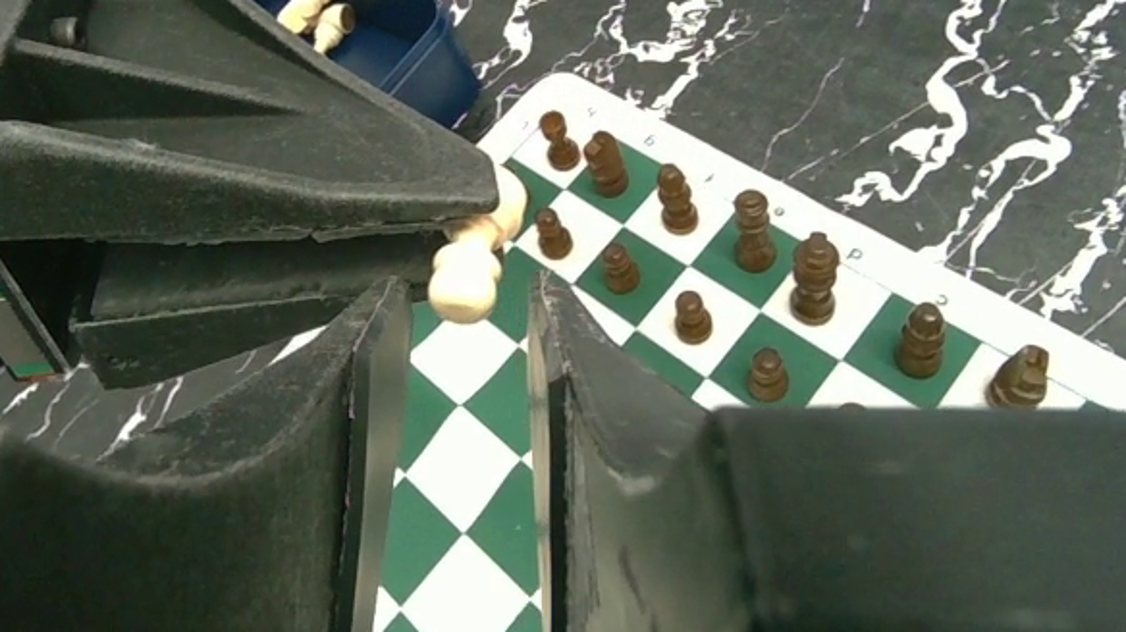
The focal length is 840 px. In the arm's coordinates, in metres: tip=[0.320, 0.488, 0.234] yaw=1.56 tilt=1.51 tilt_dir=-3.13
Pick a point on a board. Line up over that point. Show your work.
Board: pixel (461, 563)
Going straight down, the gripper lands at: (462, 294)
Offset right in the image ~ -0.074 m
Offset up in the image ~ 0.005 m (measured in the arm's xy plane; from this camera angle, the point appears below the landing spot)
Image right, in the arm's axes = (cos(yaw), sin(yaw)) = (cos(1.56), sin(1.56)) = (0.011, 1.000)
Image up, in the arm's axes = (-sin(yaw), cos(yaw)) = (-1.000, 0.011)
Move = offset right * image right + offset up * image up = -0.074 * (0.011, 1.000) + 0.005 * (-1.000, 0.011) = (-0.006, -0.074) m
Goal = tip + move = (0.320, 0.488) + (-0.006, -0.074) = (0.314, 0.414) m
Length of the move = sqrt((-0.006)**2 + (-0.074)**2) = 0.074 m
Lined up before the move (within 0.02 m)? 0.074 >= 0.02, so no
